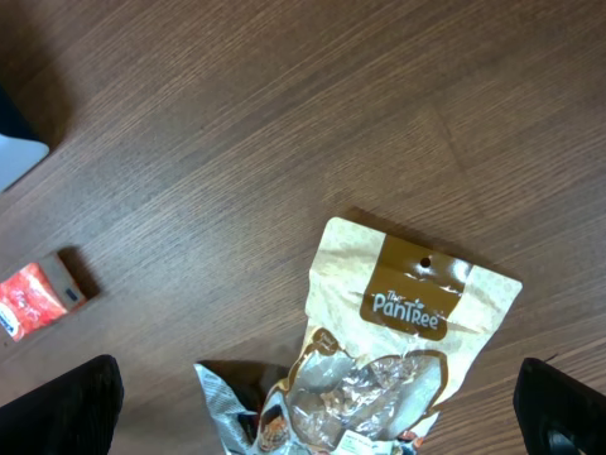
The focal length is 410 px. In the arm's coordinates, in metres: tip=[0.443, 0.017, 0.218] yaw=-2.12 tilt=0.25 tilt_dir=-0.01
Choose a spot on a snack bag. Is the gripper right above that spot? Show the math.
Snack bag: at (407, 307)
Spot straight below the gripper: (357, 208)
Gap right in the image ≈ 0.040 m
Gap up in the image ≈ -0.067 m
Image right, in the arm's axes = (cos(yaw), sin(yaw)) = (cos(-2.12), sin(-2.12)) = (-0.522, -0.853)
Image up, in the arm's axes = (-sin(yaw), cos(yaw)) = (0.853, -0.522)
Move = gap right * image right + gap up * image up = 0.040 * (-0.522, -0.853) + (-0.067) * (0.853, -0.522) = (-0.078, 0.001) m
New position = tip + move = (0.443, 0.017) + (-0.078, 0.001) = (0.365, 0.018) m
Distance to move = sqrt((-0.078)^2 + 0.001^2) = 0.078 m
Lined up (within 0.02 m)? 0.078 >= 0.02, so no
